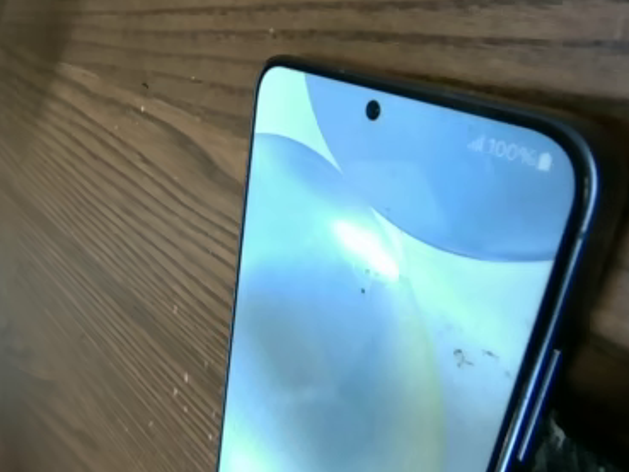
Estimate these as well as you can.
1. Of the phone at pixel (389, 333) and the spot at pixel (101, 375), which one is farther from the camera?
The spot at pixel (101, 375).
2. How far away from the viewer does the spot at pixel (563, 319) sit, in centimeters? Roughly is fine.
8 cm.
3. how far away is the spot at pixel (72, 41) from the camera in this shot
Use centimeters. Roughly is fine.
19 cm.
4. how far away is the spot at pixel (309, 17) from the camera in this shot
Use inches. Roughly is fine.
5 in.
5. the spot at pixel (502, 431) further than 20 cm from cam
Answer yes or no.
No.
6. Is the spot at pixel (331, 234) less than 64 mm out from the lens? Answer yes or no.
No.
